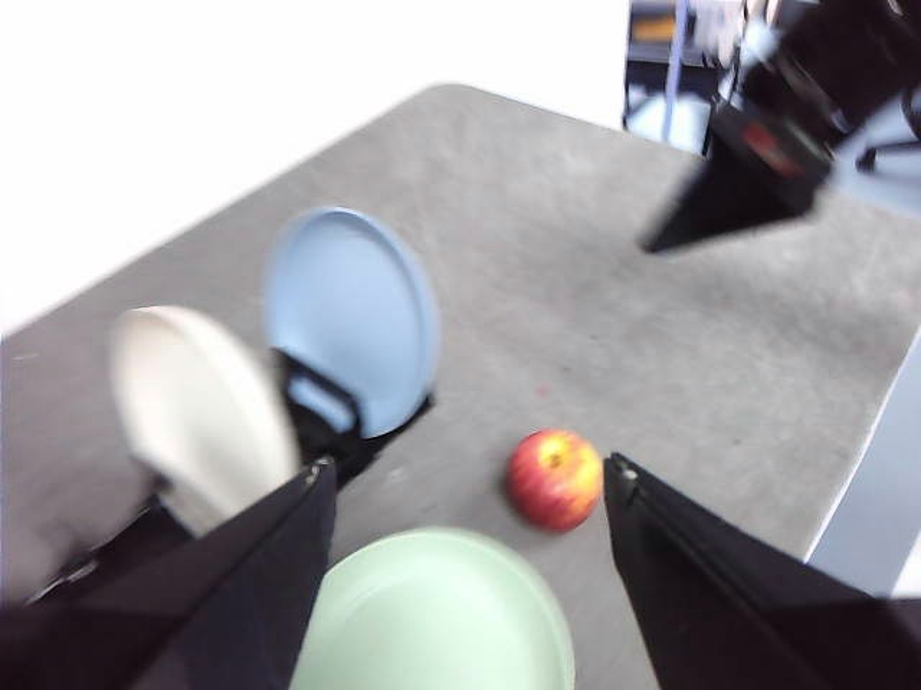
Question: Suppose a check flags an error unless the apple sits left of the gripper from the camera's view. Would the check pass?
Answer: No

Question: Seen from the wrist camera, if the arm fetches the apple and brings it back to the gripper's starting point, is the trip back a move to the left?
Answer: Yes

